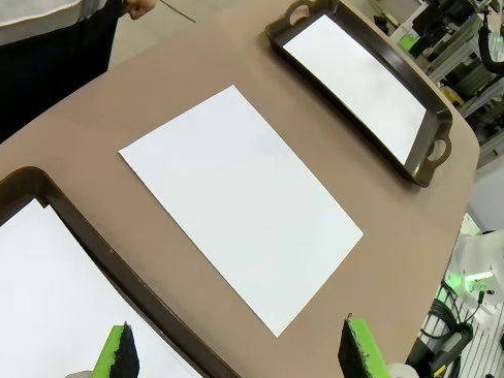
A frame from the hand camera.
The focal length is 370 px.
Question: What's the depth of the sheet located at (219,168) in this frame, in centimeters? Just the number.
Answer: 48.0

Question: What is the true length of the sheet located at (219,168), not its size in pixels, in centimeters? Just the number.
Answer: 29.4

